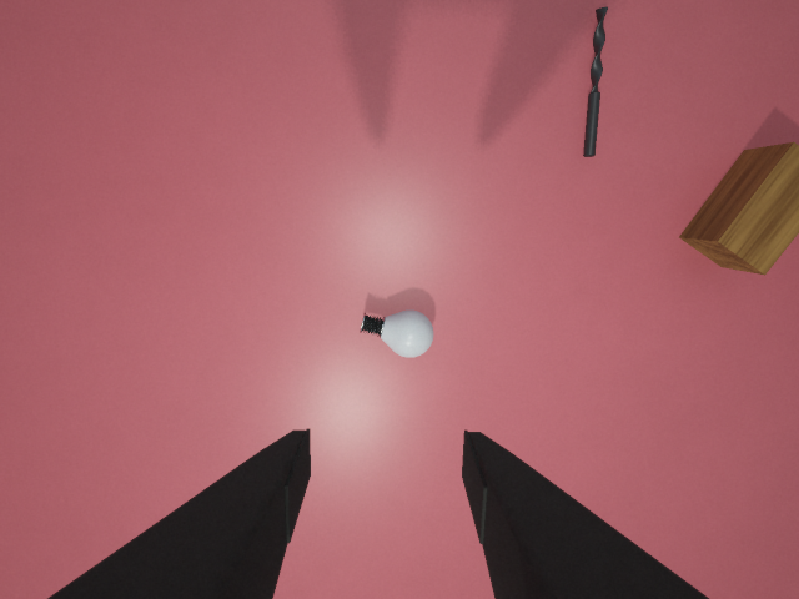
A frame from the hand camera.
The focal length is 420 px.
Relative to the gripper, where exactly is the drill bit near (594, 91): left/right, above/below, ahead/behind (centimetres)? A rough figure will do. Answer in a sentence.
The move is 13 centimeters to the right, 14 centimeters up and 16 centimeters forward.
What lateral and vertical jog brings the TCP onto the line toward the block near (750, 211) (centimetres)? A rough figure will do. Answer in a sentence.
You'd go 21 centimeters to the right and 7 centimeters up.
How far are the fingers' ends from the bulb near (402, 332) (centimetres)? A rough figure will do. Tell me briefly.
approx 13 centimeters
how far up or down should you move the gripper, in its own frame, to line up on point (591, 176) (centimetres)? A rough figure will do. Tell me briefly.
Target offset 10 centimeters up.
